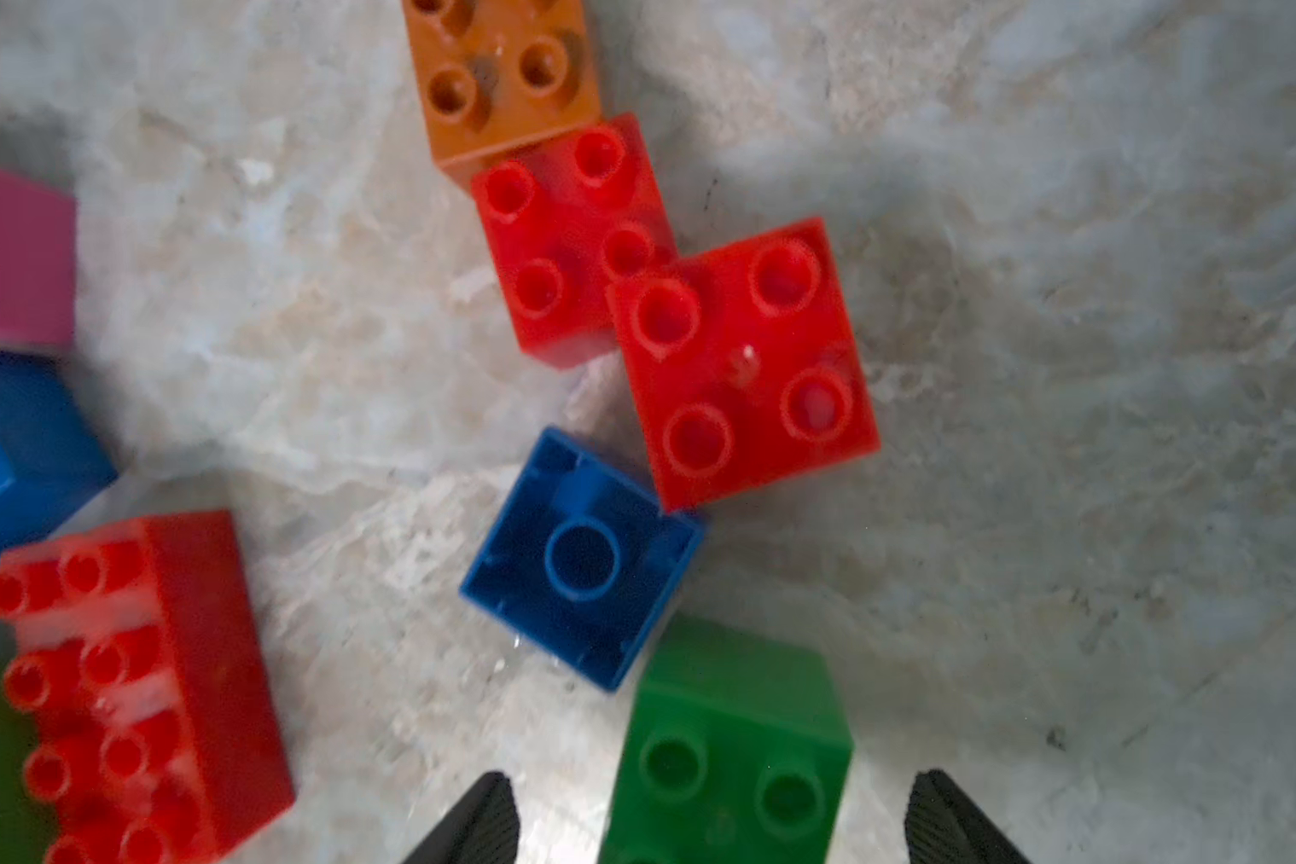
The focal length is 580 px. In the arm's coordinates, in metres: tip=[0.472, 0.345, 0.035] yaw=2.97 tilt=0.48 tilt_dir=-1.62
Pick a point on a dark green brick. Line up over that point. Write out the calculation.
Dark green brick: at (728, 849)
Spot straight below the gripper: (702, 805)
Error right in the picture ~ 0.005 m
Error up in the picture ~ 0.002 m
Picture right, in the arm's axes = (cos(yaw), sin(yaw)) = (cos(2.97), sin(2.97)) = (-0.985, 0.171)
Picture up, in the arm's axes = (-sin(yaw), cos(yaw)) = (-0.171, -0.985)
Move = error right * picture right + error up * picture up = 0.005 * (-0.985, 0.171) + 0.002 * (-0.171, -0.985) = (-0.005, -0.001) m
New position = tip + move = (0.472, 0.345) + (-0.005, -0.001) = (0.467, 0.344) m
Distance to move = sqrt((-0.005)**2 + (-0.001)**2) = 0.005 m
Lined up before the move (within 0.02 m)? 0.005 < 0.02, so yes
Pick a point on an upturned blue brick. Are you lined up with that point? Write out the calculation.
Upturned blue brick: at (581, 556)
Spot straight below the gripper: (702, 805)
Error right in the picture ~ -0.023 m
Error up in the picture ~ 0.037 m
Picture right, in the arm's axes = (cos(yaw), sin(yaw)) = (cos(2.97), sin(2.97)) = (-0.985, 0.171)
Picture up, in the arm's axes = (-sin(yaw), cos(yaw)) = (-0.171, -0.985)
Move = error right * picture right + error up * picture up = -0.023 * (-0.985, 0.171) + 0.037 * (-0.171, -0.985) = (0.016, -0.040) m
New position = tip + move = (0.472, 0.345) + (0.016, -0.040) = (0.488, 0.305) m
Distance to move = sqrt(0.016**2 + (-0.040)**2) = 0.043 m
Lined up (within 0.02 m)? 0.043 >= 0.02, so no
